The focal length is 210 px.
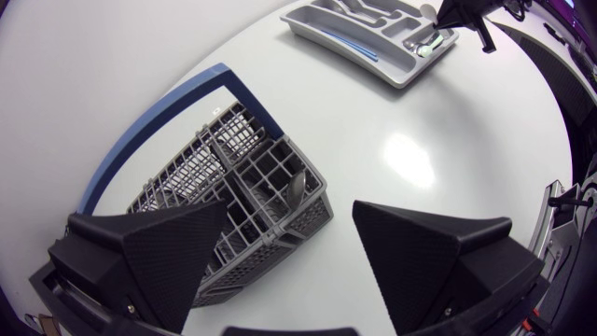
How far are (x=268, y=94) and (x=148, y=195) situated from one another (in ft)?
0.929

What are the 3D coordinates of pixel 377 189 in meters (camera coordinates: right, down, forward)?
(0.116, 0.050, 0.260)

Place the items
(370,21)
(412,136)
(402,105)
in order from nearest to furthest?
(412,136)
(402,105)
(370,21)

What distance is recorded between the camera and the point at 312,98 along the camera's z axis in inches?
14.40

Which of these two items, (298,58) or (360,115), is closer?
(360,115)

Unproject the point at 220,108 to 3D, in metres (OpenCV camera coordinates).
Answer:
(-0.147, -0.093, 0.427)

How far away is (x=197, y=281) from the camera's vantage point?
0.072m

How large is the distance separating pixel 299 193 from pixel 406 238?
8.8 cm

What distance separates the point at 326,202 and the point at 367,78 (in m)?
0.264

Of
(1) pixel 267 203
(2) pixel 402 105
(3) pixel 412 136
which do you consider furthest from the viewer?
(2) pixel 402 105

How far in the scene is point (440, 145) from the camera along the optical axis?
0.257 meters

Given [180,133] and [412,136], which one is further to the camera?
[180,133]

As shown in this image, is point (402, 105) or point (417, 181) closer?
point (417, 181)

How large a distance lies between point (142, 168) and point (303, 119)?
0.400m

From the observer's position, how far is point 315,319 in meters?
0.200

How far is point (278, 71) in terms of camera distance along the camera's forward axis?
43.1 cm

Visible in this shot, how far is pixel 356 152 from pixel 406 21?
355mm

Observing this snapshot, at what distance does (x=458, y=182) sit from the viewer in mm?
224

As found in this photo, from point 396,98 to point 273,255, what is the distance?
302mm

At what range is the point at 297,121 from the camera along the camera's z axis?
1.151 feet

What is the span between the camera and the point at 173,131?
44.5cm

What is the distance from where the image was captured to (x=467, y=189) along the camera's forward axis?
0.214 meters

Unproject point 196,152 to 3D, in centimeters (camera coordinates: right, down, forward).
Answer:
(-10.2, 0.0, 21.6)
